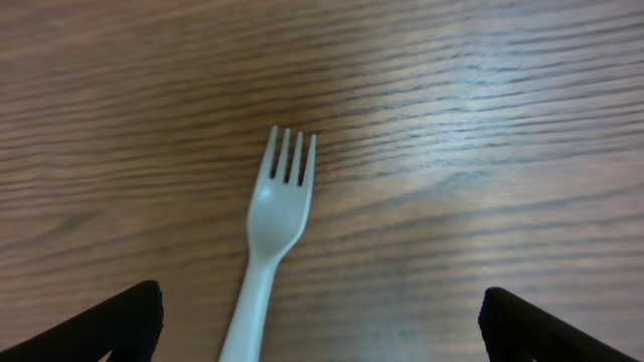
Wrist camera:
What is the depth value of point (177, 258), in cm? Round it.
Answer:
16 cm
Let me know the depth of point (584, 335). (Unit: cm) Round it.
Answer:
7 cm
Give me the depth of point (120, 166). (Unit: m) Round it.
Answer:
0.16 m
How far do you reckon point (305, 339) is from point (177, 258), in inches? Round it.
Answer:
3 in
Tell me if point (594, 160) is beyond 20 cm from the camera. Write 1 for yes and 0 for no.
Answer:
0
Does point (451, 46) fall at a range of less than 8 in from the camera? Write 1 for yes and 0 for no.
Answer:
1
